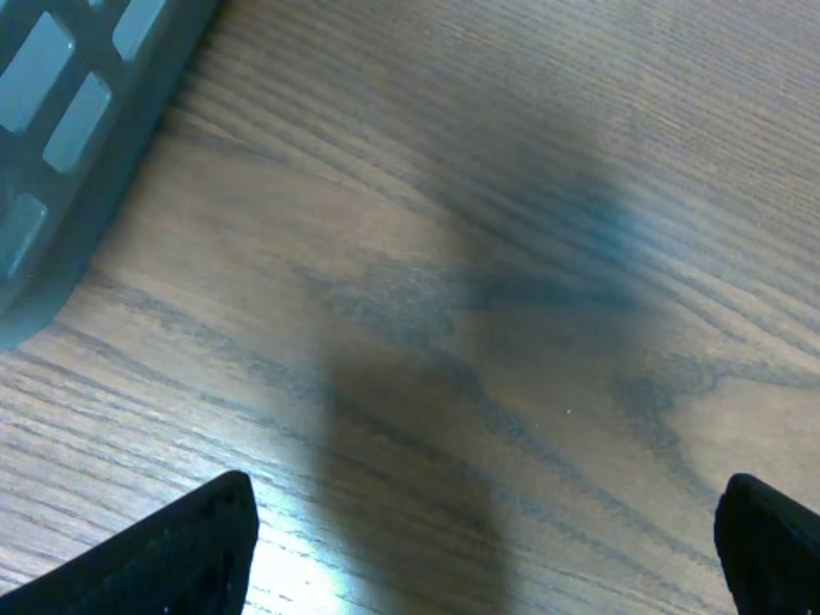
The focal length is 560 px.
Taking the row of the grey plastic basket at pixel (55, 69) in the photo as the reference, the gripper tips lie below it.
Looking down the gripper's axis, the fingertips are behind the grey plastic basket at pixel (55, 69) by 7.3 centimeters.
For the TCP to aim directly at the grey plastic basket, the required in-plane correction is 10.2 centimeters to the left and 6.6 centimeters up.
